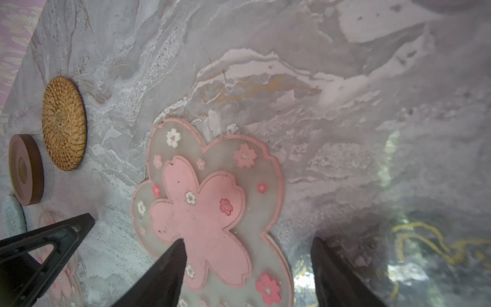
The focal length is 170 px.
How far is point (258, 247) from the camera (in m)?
0.112
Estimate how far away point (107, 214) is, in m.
0.190
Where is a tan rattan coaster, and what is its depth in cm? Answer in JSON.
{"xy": [64, 113], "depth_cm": 20.8}
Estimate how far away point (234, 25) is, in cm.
10.9
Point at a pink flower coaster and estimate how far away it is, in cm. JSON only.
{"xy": [208, 198], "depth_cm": 12.7}
